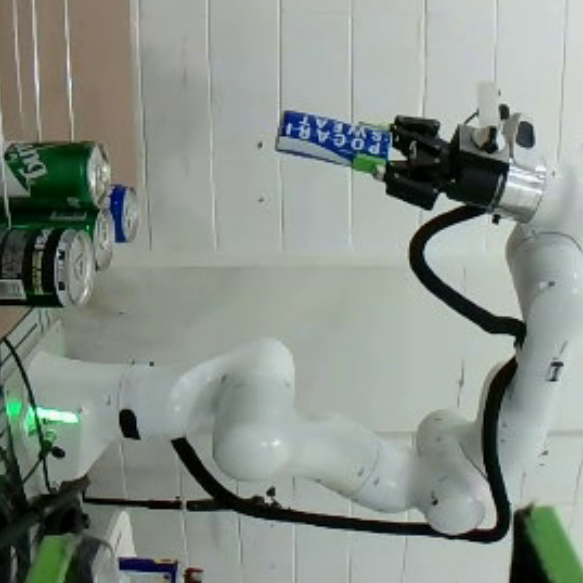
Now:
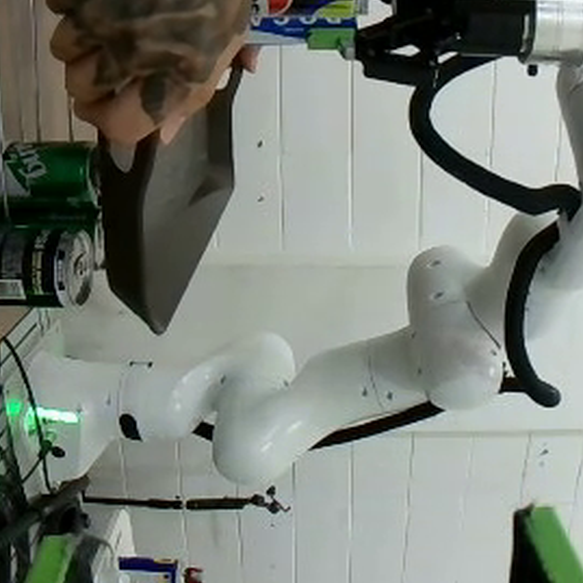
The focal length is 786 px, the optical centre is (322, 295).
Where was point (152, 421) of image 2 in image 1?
[153, 421]
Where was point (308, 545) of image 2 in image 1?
[308, 545]
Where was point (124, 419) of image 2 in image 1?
[124, 416]
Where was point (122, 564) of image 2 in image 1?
[122, 565]
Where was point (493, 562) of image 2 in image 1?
[493, 562]
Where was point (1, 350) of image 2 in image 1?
[1, 350]
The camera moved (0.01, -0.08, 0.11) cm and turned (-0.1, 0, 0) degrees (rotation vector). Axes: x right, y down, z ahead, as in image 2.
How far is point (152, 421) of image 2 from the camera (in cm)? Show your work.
In image 1: (153, 421)
Lens distortion: small
With the camera's turn undone = (153, 421) rotated by (0.1, 0, 0) degrees = (153, 420)
Shift in x = 153 - 152 = 1 px, too small to triangulate
Depth by eye ≈ 108.4 cm
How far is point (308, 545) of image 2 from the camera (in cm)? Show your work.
In image 1: (308, 545)
Lens distortion: too large to triangulate
Depth by eye ≈ 265.8 cm
